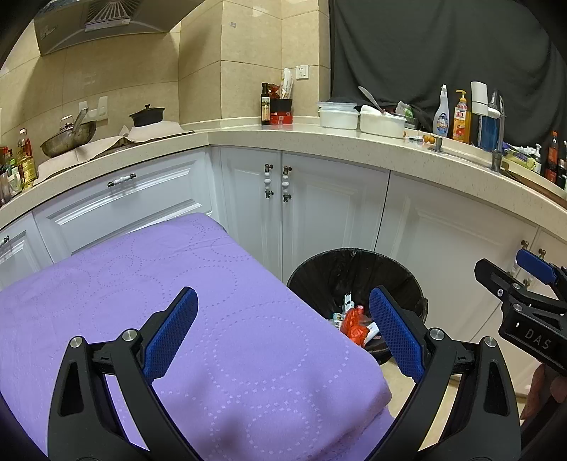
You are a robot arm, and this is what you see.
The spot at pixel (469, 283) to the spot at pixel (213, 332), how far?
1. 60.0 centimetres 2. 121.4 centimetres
1. 60.0 centimetres
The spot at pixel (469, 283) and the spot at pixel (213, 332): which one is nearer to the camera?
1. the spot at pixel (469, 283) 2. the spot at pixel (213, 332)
2. the spot at pixel (213, 332)
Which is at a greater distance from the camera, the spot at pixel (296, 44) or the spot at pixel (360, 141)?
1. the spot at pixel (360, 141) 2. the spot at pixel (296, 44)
2. the spot at pixel (296, 44)
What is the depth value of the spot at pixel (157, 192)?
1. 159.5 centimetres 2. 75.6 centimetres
2. 75.6 centimetres
